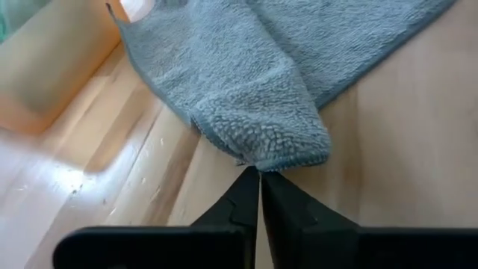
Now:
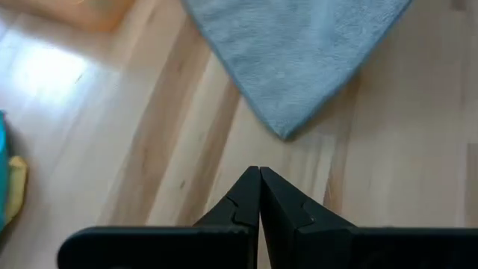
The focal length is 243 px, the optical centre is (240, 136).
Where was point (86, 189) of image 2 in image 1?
out of view
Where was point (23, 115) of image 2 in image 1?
out of view
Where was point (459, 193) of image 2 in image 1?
out of view
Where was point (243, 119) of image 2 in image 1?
hidden
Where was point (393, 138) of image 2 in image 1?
out of view
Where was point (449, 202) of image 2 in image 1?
out of view
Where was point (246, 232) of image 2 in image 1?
on the gripper
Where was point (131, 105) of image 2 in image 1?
[27, 233]
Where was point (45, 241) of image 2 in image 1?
out of view
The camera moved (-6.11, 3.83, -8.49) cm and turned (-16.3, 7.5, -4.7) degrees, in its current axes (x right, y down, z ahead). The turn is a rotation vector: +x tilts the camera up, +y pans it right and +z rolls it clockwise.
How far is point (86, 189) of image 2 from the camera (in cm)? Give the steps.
In image 1: out of view, so can't triangulate
Estimated depth ~ 21.7 cm
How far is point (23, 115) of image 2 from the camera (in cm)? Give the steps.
In image 1: out of view, so can't triangulate
Estimated depth ~ 25.3 cm
